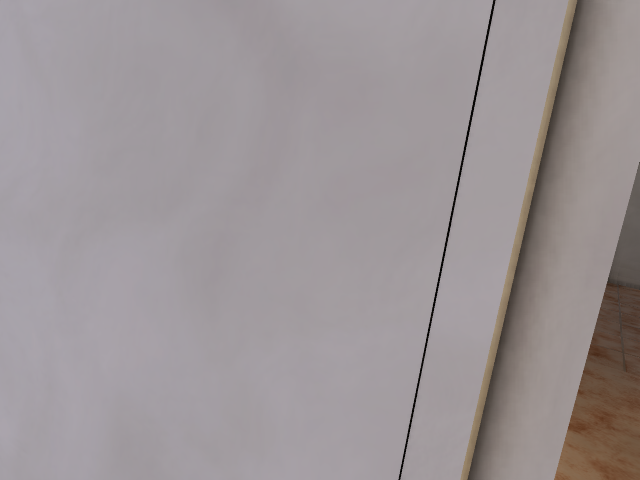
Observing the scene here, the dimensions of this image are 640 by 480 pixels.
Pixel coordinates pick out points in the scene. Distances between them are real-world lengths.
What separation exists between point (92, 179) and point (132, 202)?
3.43 inches

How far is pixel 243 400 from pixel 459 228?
34.5cm

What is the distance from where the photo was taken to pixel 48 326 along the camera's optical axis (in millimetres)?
817

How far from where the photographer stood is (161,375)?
0.697 meters

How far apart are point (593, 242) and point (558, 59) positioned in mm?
170

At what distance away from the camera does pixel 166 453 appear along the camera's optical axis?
2.326 feet

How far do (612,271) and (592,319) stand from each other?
4.916 m

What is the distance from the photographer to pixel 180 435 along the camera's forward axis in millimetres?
691

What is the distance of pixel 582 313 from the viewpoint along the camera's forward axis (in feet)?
1.586

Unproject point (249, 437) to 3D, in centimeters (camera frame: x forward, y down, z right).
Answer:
(62.9, 24.6, -8.8)

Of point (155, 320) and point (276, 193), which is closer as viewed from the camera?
point (276, 193)

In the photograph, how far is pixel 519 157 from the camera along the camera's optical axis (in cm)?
44.0

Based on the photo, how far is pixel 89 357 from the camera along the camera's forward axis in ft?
2.534

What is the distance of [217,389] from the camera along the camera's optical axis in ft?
2.124

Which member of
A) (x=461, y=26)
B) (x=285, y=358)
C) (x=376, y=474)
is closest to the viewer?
(x=461, y=26)

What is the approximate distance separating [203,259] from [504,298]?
1.176ft

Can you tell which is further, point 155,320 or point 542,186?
point 155,320

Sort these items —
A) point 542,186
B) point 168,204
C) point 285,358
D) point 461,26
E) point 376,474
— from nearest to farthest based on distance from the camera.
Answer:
point 461,26
point 542,186
point 376,474
point 285,358
point 168,204

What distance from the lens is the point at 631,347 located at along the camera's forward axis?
299.2cm

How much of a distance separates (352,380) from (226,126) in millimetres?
324

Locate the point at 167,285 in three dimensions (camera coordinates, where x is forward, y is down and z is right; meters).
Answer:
(0.672, 0.061, -0.203)

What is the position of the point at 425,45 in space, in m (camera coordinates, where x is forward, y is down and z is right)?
(0.470, -0.181, 0.098)

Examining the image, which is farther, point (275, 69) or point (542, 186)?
point (275, 69)
